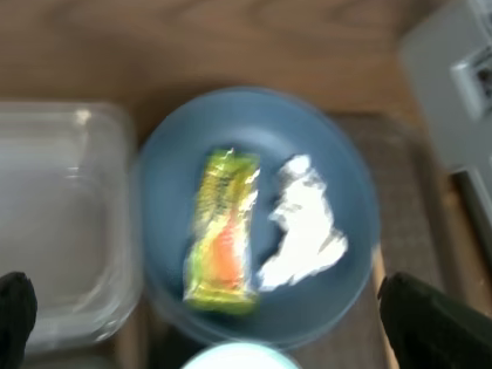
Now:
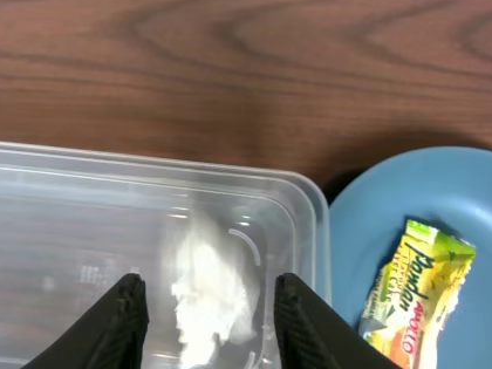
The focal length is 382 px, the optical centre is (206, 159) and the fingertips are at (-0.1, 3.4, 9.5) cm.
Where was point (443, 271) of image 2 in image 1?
[241, 179]
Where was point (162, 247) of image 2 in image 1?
[10, 200]
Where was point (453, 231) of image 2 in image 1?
[244, 148]
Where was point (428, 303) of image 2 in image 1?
[236, 205]
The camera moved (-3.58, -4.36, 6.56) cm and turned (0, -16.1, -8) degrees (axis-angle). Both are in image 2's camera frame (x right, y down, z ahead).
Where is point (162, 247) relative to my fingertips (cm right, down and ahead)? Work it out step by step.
Match in image 1: (10, 200)
Lens distortion: small
With the camera's turn undone = (10, 200) rotated by (0, 16.1, 8) degrees = (128, 178)
Shift in y = 178 - 247 = -69 px
Pixels from centre = 178 - 159 = 19 px
Depth = (focal length * move down - pixels from centre * move ahead) / shift = (382 * (-4.36) - 19 * 6.56) / (-69) = (-1665.52 - 124.64) / (-69) = -1790.16 / (-69) = 25.9 cm
Right of the camera = (x - centre x) * depth / focal length = (162 - 206) * 25.9 / 382 = -3.0 cm
Down from the camera = (y - centre y) * depth / focal length = (247 - 159) * 25.9 / 382 = 6.0 cm
Offset = (right, down, depth) - fingertips = (-3.0, 6.0, 25.9) - (-0.1, 3.4, 9.5) = (-2.9, 2.6, 16.4) cm
Would closing now pinch that exact spot? no
